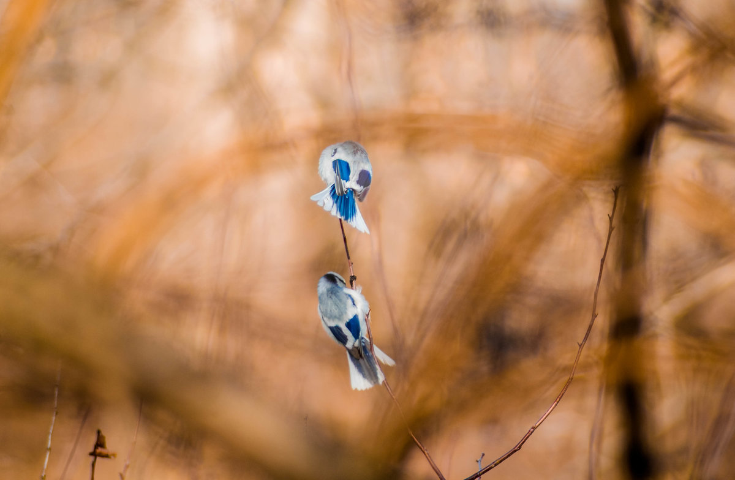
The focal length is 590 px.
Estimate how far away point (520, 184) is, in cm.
70.9
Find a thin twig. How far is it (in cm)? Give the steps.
Position in the image: (386, 381)
Opposite edges: (339, 218), (438, 479)
Size in pixels = √((438 - 339)² + (479 - 218)²) = 279 px
True size ≈ 26.5 cm
Distance = focal length · true size / size in pixels = 590 · 26.5 / 279 = 56.0 cm
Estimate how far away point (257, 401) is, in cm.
68.3
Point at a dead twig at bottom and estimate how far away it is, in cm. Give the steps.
Position in the image: (577, 359)
Opposite edges: (478, 477), (618, 187)
Size in pixels = √((618 - 478)² + (477 - 187)²) = 322 px
True size ≈ 29.3 cm
Distance = focal length · true size / size in pixels = 590 · 29.3 / 322 = 53.7 cm
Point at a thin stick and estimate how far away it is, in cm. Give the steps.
Position in the image: (52, 419)
Opposite edges: (43, 479), (60, 363)
Size in pixels = √((60 - 43)² + (479 - 363)²) = 117 px
True size ≈ 13.2 cm
Distance = focal length · true size / size in pixels = 590 · 13.2 / 117 = 66.6 cm
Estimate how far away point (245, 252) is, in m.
0.702
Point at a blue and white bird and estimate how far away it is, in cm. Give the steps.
Position in the image: (350, 329)
Opposite edges: (327, 273), (374, 385)
Size in pixels = √((374 - 327)² + (385 - 273)²) = 121 px
True size ≈ 11.6 cm
Distance = focal length · true size / size in pixels = 590 · 11.6 / 121 = 56.6 cm
